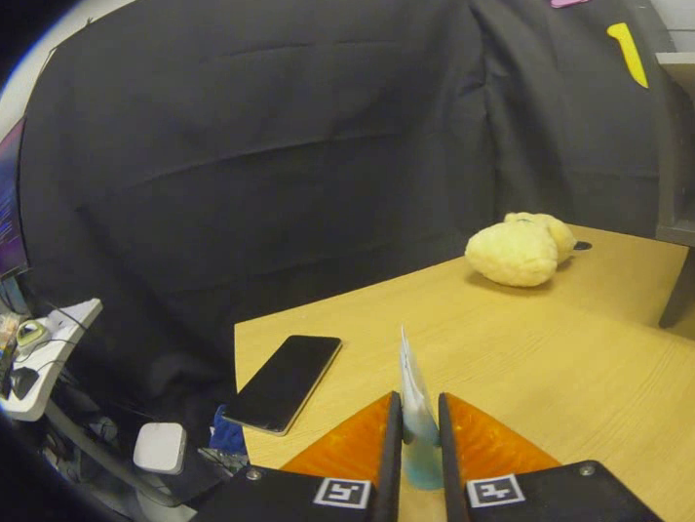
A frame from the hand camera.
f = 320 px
- Give me the depth of pixel (x=372, y=415).
- Around 0.131 m
- Give me the depth of pixel (x=372, y=115).
- Around 0.813 m
- Give me the depth of pixel (x=325, y=88).
- Around 0.770 m
- Give me the depth of pixel (x=441, y=376).
- Around 0.278 m
- Give me the depth of pixel (x=322, y=94).
- Around 0.774 m
- Give me the depth of pixel (x=426, y=443).
- Around 0.119 m
- How far away from the viewer does pixel (x=346, y=277) sit?
- Around 0.925 m
